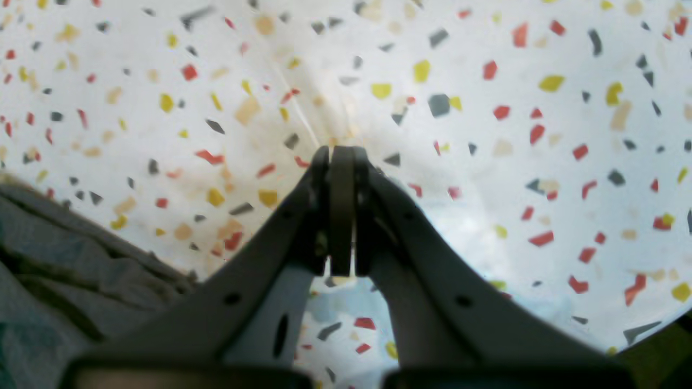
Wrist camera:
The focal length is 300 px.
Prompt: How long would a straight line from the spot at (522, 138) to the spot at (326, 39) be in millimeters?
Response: The spot at (522, 138) and the spot at (326, 39) sit about 131 mm from each other.

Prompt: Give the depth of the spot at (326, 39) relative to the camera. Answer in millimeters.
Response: Measured from the camera, the spot at (326, 39) is 180 mm away.

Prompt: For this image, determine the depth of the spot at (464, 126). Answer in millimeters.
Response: The spot at (464, 126) is at a depth of 177 mm.

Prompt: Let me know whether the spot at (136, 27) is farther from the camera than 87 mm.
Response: yes

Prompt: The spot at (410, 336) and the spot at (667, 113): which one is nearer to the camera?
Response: Comparing the spot at (410, 336) with the spot at (667, 113), the nearer to the camera is the spot at (410, 336).

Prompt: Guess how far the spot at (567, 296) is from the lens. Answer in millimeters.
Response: The camera is separated from the spot at (567, 296) by 182 mm.

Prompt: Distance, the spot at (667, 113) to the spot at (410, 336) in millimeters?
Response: The direct distance between the spot at (667, 113) and the spot at (410, 336) works out to 205 mm.

